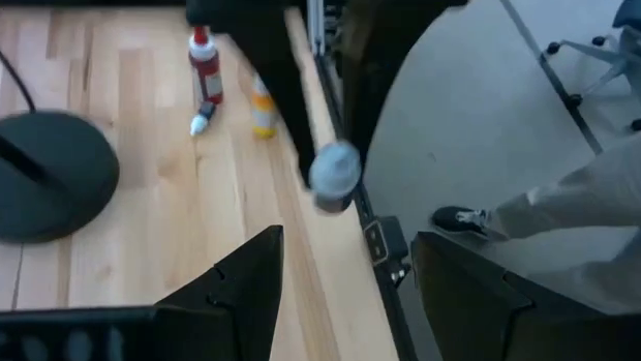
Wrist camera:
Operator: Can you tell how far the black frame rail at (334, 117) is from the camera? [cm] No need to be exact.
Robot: 48 cm.
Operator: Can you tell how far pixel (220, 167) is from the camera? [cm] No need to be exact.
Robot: 42 cm.
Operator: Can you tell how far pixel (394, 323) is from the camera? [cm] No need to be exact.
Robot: 37 cm.
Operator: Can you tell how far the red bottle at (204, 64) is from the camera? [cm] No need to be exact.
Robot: 39 cm.
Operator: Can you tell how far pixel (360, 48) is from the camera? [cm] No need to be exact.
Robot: 11 cm.
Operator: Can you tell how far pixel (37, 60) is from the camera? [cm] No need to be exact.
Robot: 44 cm.
